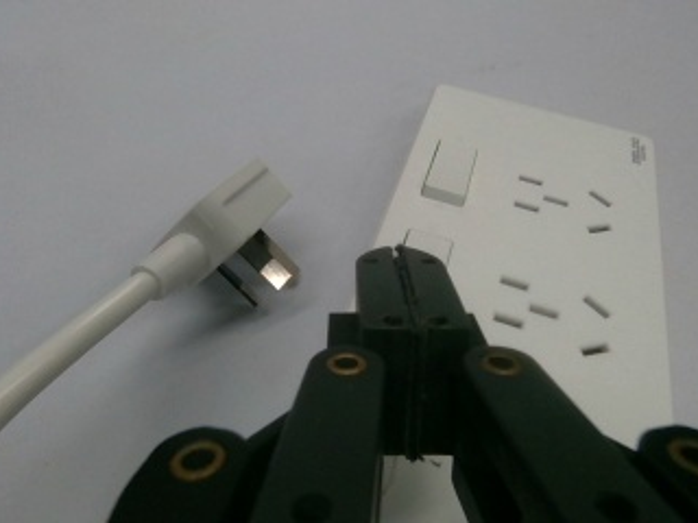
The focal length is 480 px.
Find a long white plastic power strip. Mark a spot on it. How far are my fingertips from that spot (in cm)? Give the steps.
Where the fingertips would meet: pixel (387, 293), depth ≈ 11.4 cm
Long white plastic power strip: pixel (524, 201), depth ≈ 15.3 cm
Forward = object depth − fingertip depth = 15.3 − 11.4 = 3.9 cm
Right of the fingertips ≈ 4.8 cm
Down from the fingertips ≈ -2.7 cm
Distance = √(forward² + right² + down²) = √(3.9² + 4.8² + (-2.7)²) = 6.7 cm
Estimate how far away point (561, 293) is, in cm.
13.4
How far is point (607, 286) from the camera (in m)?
0.136
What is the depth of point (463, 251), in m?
0.140
